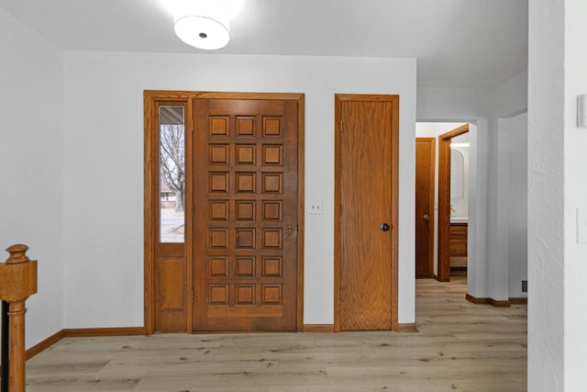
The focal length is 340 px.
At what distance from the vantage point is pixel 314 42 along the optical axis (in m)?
2.65

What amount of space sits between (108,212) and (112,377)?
129 cm

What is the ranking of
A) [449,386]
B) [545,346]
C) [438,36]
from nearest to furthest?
[545,346], [449,386], [438,36]

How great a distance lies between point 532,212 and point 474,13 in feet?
5.32

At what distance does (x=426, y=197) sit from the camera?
5.14m

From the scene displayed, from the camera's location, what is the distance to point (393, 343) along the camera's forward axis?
2.71 metres

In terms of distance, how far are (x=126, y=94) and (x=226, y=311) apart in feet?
6.73

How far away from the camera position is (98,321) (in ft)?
9.38

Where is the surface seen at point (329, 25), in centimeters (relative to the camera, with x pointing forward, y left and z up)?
(238, -26, 121)

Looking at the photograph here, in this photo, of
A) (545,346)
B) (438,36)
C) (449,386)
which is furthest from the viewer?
(438,36)

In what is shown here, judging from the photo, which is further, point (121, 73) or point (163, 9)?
point (121, 73)

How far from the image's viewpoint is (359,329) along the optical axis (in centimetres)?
295

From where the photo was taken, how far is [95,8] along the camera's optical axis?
2.20 metres

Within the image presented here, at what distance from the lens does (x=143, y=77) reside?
9.39 ft

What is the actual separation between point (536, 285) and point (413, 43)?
82.2 inches

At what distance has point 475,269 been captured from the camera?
390 centimetres

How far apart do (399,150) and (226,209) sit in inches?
63.1

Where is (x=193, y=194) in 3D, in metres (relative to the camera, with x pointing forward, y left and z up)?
(2.90, 0.86, 0.02)

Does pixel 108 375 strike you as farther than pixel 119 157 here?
No

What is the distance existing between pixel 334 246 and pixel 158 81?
208cm

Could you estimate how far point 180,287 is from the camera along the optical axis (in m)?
2.92

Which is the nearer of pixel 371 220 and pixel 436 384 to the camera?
pixel 436 384

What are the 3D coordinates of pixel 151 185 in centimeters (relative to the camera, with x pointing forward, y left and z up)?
(288, 122, 9)
